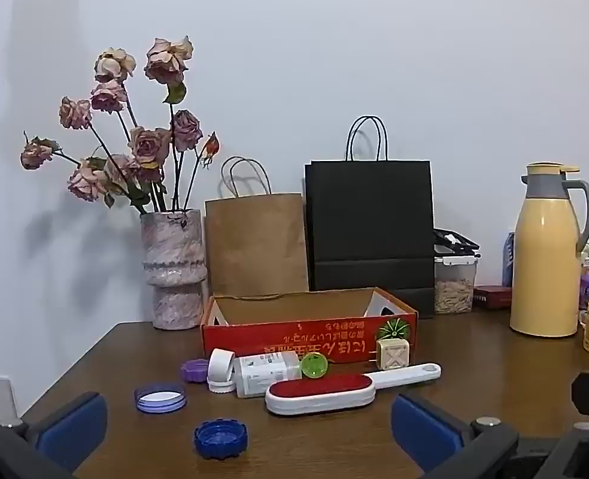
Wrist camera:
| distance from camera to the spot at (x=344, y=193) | 905 millimetres |
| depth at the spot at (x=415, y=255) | 913 millimetres |
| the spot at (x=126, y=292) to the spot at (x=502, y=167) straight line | 976 millimetres |
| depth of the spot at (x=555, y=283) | 714 millimetres |
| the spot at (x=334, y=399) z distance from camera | 493 millimetres |
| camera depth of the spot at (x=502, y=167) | 1046 millimetres |
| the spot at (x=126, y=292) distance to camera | 985 millimetres |
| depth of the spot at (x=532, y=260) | 741 millimetres |
